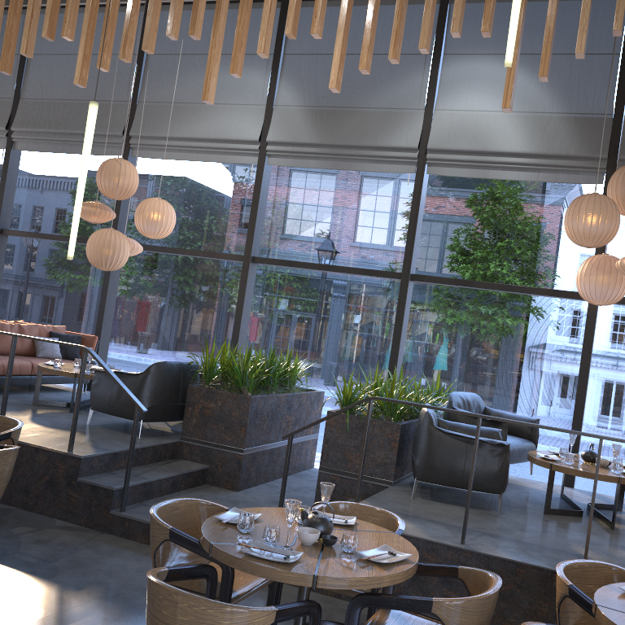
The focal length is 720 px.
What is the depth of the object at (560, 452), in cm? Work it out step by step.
Endpoints: (546, 450), (571, 452)
Actual size: about 23.9 cm
Apparent size = sqrt((571 - 546)^2 + (452 - 450)^2) = 25 px
Distance from the camera = focal length * actual size / apparent size = 720 * 23.9 / 25 = 688.3 cm
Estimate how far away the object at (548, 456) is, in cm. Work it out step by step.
Endpoints: (537, 455), (562, 457)
Actual size: about 22.0 cm
Apparent size = sqrt((562 - 537)^2 + (457 - 455)^2) = 25 px
Distance from the camera = focal length * actual size / apparent size = 720 * 22.0 / 25 = 633.6 cm
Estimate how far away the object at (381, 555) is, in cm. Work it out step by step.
Endpoints: (356, 554), (411, 554)
Actual size: about 26.1 cm
Apparent size = 411 - 356 = 55 px
Distance from the camera = focal length * actual size / apparent size = 720 * 26.1 / 55 = 341.7 cm
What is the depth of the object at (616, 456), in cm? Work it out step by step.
Endpoints: (617, 443), (616, 473)
Actual size: about 25.3 cm
Apparent size = sqrt((617 - 616)^2 + (473 - 443)^2) = 30 px
Distance from the camera = focal length * actual size / apparent size = 720 * 25.3 / 30 = 607.2 cm
